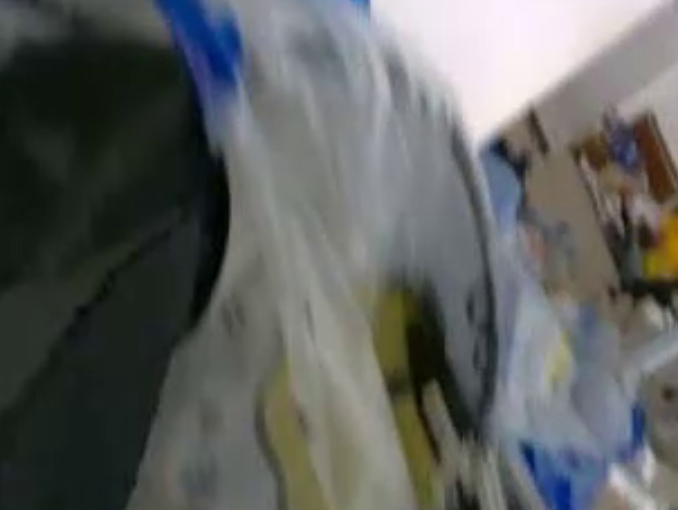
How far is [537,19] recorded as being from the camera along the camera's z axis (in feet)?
1.980

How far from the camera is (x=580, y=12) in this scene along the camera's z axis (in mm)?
613

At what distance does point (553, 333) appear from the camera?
111.7 cm

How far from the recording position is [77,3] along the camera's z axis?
1.381 feet

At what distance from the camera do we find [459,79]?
0.634 m

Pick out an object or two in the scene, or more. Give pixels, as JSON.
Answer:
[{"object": "bag", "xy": [349, 367]}]

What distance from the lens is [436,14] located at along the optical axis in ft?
1.837
